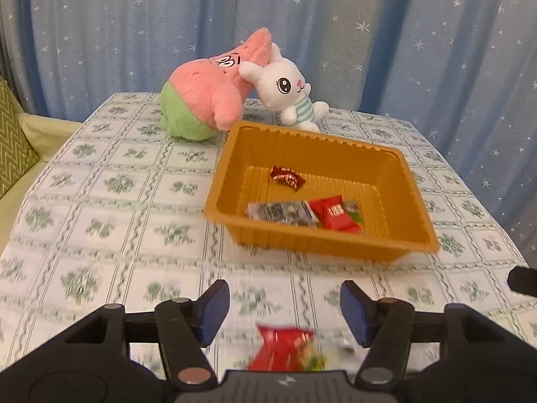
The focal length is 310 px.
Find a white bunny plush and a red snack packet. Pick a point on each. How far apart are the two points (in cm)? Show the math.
White bunny plush: at (279, 82), depth ≈ 50.1 cm
Red snack packet: at (330, 211), depth ≈ 40.0 cm
Difference in the image plane ≈ 22.9 cm
Depth difference = 50.1 − 40.0 = 10.1 cm
Distance = √(difference in the image plane² + depth difference²) = √(22.9² + 10.1²) = 25.0 cm
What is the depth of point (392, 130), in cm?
71.2
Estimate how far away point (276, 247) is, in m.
0.369
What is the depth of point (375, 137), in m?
0.665
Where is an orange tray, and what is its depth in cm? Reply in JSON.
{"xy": [374, 175], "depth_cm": 49.0}
